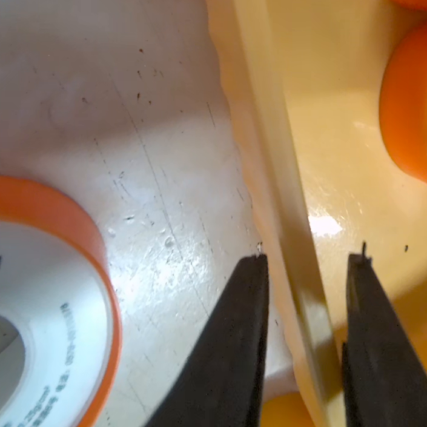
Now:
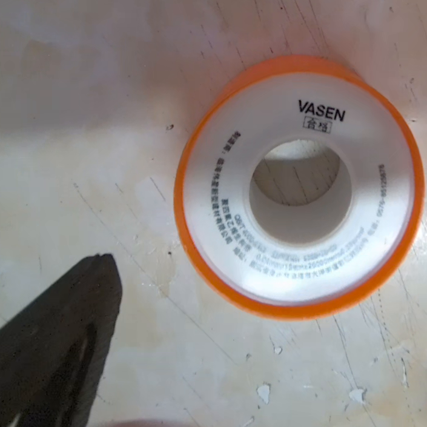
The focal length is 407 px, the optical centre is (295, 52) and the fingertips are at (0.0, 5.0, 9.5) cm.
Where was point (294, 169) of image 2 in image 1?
out of view
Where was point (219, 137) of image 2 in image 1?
out of view
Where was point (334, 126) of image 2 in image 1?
out of view
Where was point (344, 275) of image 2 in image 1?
out of view
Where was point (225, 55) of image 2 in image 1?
out of view
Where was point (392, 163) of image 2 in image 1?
[79, 298]
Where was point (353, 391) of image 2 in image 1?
out of view
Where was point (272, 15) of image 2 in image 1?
out of view
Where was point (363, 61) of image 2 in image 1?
[52, 165]
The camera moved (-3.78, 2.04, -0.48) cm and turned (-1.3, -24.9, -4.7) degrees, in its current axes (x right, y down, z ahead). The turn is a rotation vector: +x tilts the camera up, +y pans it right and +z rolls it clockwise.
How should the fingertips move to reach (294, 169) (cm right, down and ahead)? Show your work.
In image 1: out of view, so can't triangulate
Depth ≈ 13.9 cm
Right of the camera ≈ -0.1 cm
Down from the camera ≈ 3.7 cm
Offset = (right, down, depth) - fingertips = (-0.1, 3.7, 13.9) - (0.0, 5.0, 9.5) = (-0.1, -1.3, 4.4) cm
Is that point where the fingertips would close? no
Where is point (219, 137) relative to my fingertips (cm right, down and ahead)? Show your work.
In image 1: out of view, so can't triangulate
Depth ≈ 11.2 cm
Right of the camera = (x - centre x) · depth / focal length = (219 - 295) · 11.2 / 407 = -2.1 cm
Down from the camera = (y - centre y) · depth / focal length = (137 - 52) · 11.2 / 407 = 2.3 cm
Offset = (right, down, depth) - fingertips = (-2.1, 2.3, 11.2) - (0.0, 5.0, 9.5) = (-2.1, -2.7, 1.7) cm
Is that point where the fingertips would close? no
